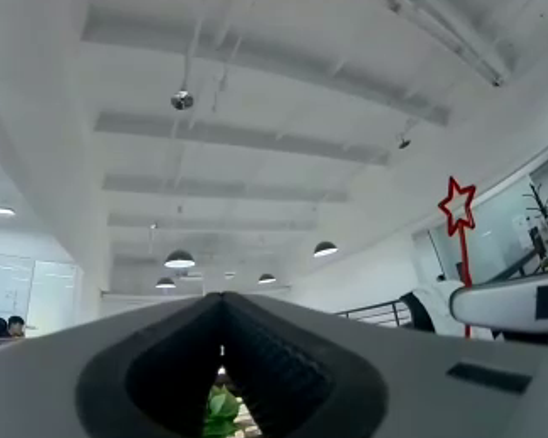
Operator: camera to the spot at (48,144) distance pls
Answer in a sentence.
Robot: The picture puts the spot at (48,144) at a depth of 1.62 meters.
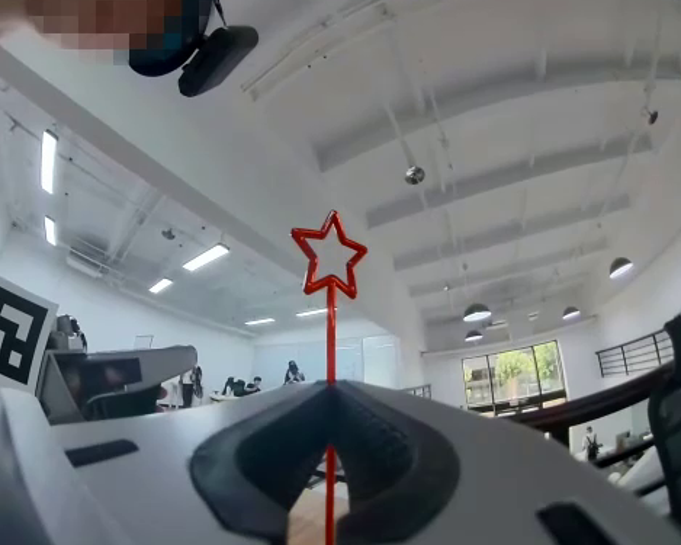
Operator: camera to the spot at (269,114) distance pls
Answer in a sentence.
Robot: The picture puts the spot at (269,114) at a depth of 2.03 meters.
